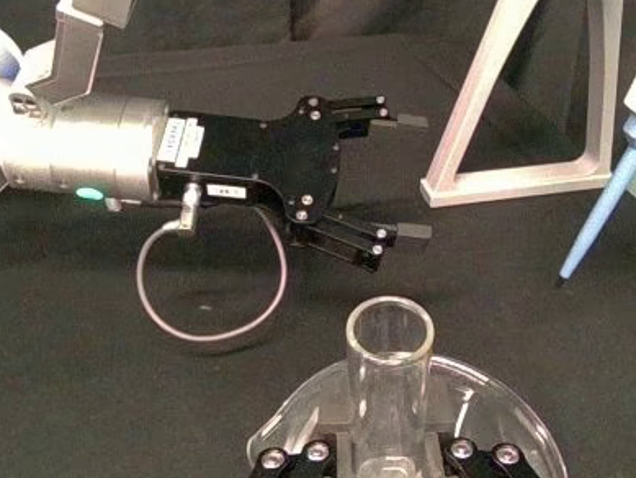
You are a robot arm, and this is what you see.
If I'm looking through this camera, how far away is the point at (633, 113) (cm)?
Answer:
29.1
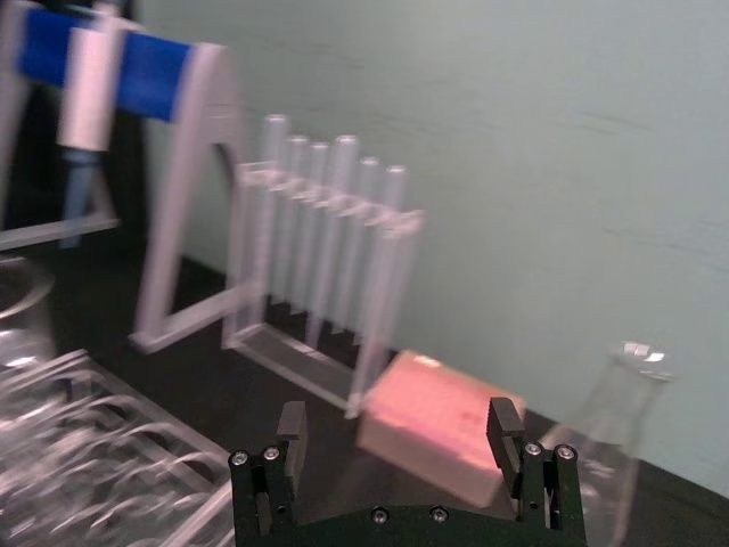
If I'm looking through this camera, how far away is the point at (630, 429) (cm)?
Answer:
29.8
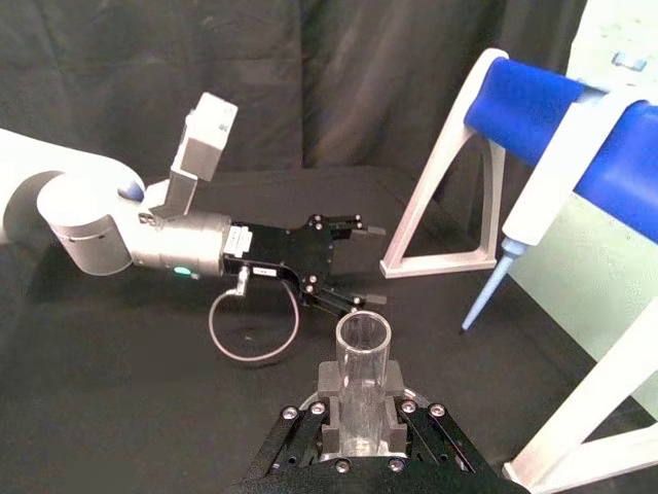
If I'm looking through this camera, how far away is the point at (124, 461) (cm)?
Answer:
31.5
